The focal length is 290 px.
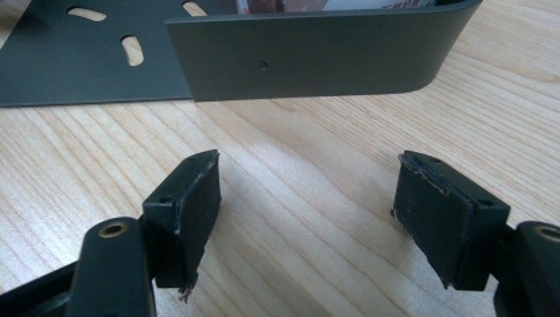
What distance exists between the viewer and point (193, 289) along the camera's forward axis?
0.303 feet

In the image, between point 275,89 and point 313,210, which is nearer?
point 313,210

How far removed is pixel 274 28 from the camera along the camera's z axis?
100mm

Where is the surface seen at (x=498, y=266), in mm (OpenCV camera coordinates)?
(46, 23, 59)

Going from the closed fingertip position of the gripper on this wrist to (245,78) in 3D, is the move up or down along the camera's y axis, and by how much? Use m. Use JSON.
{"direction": "up", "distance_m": 0.040}

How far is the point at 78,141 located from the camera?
0.121m

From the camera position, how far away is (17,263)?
97 millimetres

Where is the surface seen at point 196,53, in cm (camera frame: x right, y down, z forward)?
(-3.1, -3.9, 10.7)

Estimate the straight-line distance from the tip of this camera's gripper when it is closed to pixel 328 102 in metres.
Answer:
0.039

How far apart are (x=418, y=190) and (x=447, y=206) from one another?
1.2 centimetres

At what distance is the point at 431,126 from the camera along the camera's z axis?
4.86 inches

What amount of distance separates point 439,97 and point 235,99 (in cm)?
9.3

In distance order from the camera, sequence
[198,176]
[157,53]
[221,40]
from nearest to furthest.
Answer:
[198,176]
[221,40]
[157,53]

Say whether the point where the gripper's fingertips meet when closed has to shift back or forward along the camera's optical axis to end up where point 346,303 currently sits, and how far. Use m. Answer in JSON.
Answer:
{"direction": "back", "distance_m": 0.022}

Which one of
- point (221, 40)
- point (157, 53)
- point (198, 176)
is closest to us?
point (198, 176)

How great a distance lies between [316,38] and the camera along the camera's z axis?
0.105m

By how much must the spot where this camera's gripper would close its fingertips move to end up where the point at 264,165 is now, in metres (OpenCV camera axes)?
(-0.015, -0.004, 0.002)

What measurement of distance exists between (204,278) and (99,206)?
0.160ft

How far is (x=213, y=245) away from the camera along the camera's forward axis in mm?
99

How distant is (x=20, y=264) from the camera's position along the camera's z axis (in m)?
0.097

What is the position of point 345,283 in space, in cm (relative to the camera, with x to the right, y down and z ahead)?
(2.1, 4.1, 9.3)

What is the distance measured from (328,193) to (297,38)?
5.8 centimetres

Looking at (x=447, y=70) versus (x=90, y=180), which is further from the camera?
(x=447, y=70)

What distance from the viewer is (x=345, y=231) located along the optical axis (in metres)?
0.101

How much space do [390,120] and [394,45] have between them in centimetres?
3.1

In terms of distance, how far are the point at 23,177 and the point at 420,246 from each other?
0.145m

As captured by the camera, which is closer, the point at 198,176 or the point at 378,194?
the point at 198,176
